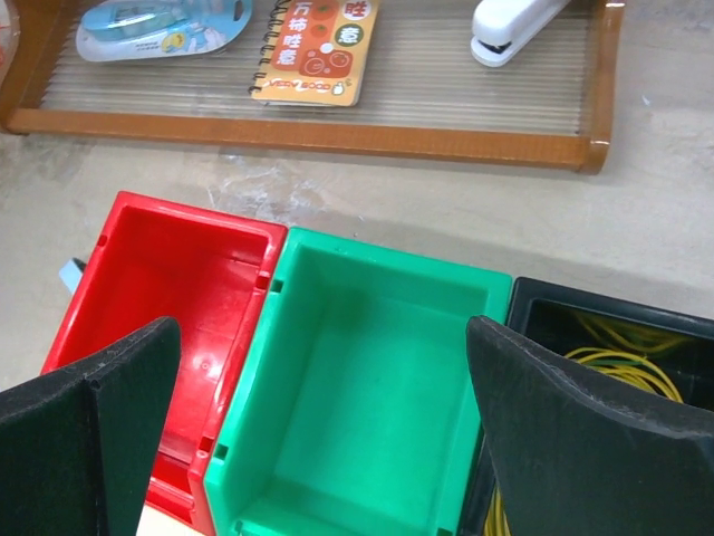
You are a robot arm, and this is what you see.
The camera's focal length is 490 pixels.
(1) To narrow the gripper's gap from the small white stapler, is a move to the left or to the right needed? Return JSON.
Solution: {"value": "right"}
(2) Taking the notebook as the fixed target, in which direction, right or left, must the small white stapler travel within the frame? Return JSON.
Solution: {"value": "left"}
